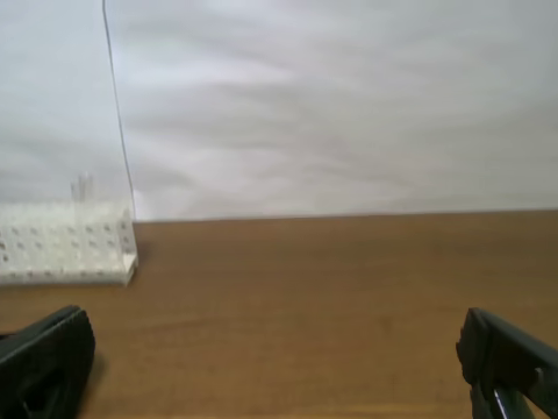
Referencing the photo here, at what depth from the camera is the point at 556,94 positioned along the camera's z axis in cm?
61.1

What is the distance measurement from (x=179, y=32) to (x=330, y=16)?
0.712ft

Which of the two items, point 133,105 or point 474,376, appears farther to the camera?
point 133,105

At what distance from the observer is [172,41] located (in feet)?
1.794

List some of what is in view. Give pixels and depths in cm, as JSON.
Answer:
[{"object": "tube", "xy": [80, 190], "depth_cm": 45.9}, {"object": "rack", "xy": [52, 243], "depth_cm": 45.8}]

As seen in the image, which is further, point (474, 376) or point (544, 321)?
point (544, 321)

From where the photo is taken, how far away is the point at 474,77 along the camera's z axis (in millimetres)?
592

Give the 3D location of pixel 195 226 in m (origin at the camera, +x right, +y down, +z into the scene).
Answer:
(-0.141, 0.029, 0.645)

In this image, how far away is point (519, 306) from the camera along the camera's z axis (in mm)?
439

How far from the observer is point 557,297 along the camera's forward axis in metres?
0.455

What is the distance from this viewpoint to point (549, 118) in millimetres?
626

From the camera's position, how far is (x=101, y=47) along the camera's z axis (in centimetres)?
54.4

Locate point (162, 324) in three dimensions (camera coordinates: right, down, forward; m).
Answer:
(-0.129, 0.127, 0.417)

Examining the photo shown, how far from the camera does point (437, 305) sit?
1.459 ft

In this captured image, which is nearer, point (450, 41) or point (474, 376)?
point (474, 376)

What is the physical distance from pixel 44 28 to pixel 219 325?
478 mm

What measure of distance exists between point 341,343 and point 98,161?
472 millimetres

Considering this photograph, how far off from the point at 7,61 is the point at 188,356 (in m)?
0.501
